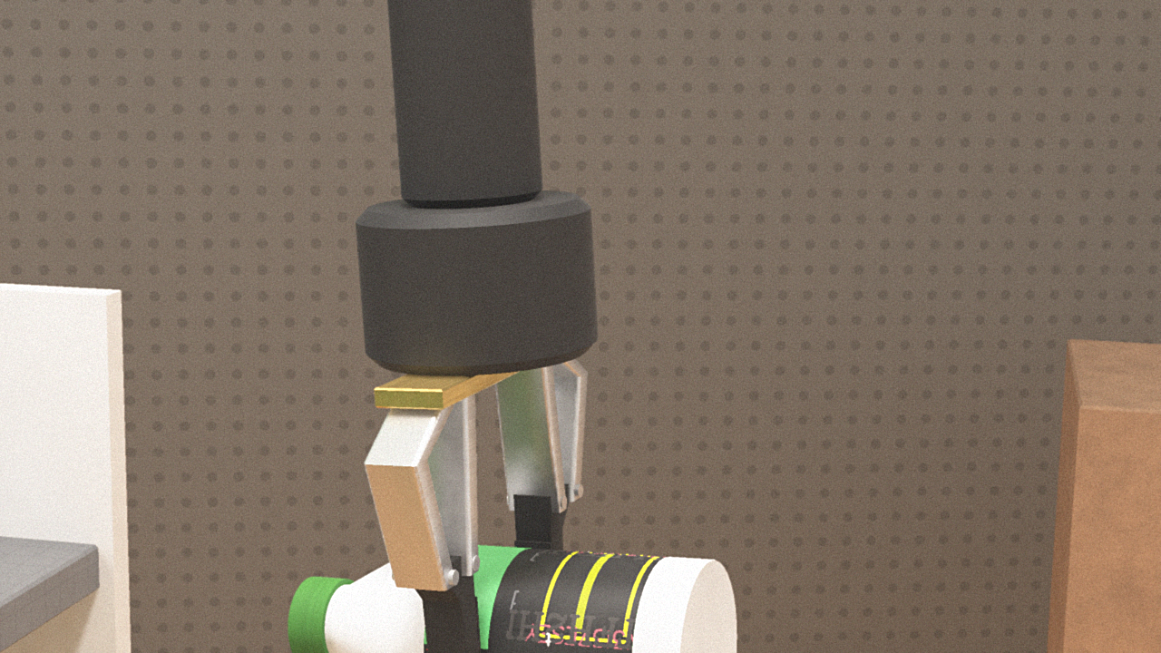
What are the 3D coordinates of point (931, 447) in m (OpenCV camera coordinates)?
(0.617, 0.213, 3.274)

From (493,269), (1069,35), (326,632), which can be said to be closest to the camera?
(493,269)

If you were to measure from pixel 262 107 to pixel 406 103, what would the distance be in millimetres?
2527

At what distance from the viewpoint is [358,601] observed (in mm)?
610

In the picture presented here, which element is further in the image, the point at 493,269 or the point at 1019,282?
the point at 1019,282

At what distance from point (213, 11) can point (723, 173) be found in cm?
88.2

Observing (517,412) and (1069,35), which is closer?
(517,412)

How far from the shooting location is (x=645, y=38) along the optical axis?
3087mm

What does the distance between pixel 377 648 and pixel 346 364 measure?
2.551 m

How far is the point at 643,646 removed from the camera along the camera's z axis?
561 mm

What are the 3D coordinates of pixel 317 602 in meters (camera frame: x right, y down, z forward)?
(-0.088, 0.092, 0.622)

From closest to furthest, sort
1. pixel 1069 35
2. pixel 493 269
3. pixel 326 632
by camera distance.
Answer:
pixel 493 269, pixel 326 632, pixel 1069 35

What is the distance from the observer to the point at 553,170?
3.108 metres

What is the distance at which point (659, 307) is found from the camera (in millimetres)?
3172

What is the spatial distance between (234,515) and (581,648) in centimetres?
265.7

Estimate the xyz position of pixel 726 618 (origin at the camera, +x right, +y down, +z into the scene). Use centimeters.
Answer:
(4.7, 9.4, 59.9)

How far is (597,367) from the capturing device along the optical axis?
317.8 cm

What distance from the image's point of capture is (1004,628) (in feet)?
10.999

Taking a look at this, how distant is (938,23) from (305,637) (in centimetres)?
268.5

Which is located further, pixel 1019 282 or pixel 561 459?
pixel 1019 282

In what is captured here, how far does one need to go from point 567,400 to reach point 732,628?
0.329ft

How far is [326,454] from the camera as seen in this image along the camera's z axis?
3.150 metres

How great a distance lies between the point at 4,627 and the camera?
106.0 cm
